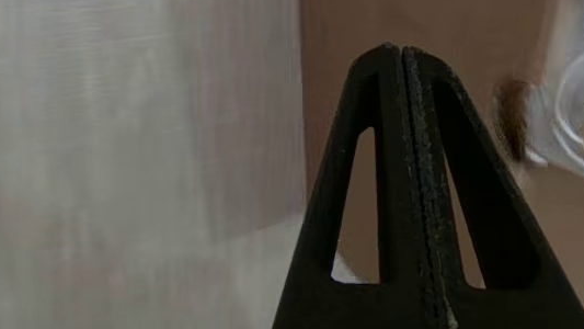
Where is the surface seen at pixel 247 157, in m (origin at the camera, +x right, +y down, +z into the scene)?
(-0.020, -0.004, 0.307)

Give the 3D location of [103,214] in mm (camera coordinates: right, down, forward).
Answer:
(-73, 18, 283)

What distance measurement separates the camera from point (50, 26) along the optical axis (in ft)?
0.736

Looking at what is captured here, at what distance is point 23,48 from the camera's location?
0.224 metres

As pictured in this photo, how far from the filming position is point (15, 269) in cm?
27.6

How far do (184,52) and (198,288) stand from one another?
13.0cm

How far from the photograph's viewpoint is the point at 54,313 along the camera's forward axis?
301mm

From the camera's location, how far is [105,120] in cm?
25.7

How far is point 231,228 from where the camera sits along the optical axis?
1.086ft

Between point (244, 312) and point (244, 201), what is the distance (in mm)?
77

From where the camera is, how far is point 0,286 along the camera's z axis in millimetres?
277

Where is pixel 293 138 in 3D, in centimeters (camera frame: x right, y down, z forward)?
(-0.1, -1.2, 31.3)

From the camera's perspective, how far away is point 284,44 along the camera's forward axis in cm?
27.8

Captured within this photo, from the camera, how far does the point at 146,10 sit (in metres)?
0.239

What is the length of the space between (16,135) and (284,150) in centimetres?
11.4
